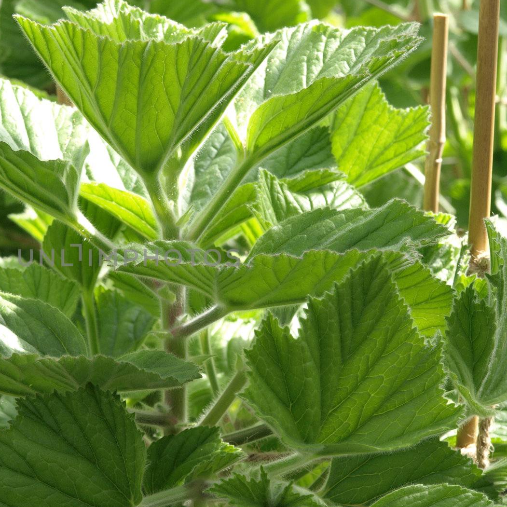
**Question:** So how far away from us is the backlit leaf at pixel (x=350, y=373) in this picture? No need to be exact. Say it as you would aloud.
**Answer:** Fifty-eight centimetres.

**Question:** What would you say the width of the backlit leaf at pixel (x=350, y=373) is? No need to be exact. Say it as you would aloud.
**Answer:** Nine centimetres.

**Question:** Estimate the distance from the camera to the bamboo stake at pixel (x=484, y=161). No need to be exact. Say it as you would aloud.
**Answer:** Seventy-two centimetres.

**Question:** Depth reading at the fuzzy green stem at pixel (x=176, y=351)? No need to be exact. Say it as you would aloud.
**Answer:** Sixty-eight centimetres.

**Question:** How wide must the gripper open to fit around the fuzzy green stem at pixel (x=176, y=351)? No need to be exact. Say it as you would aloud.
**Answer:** One centimetre.

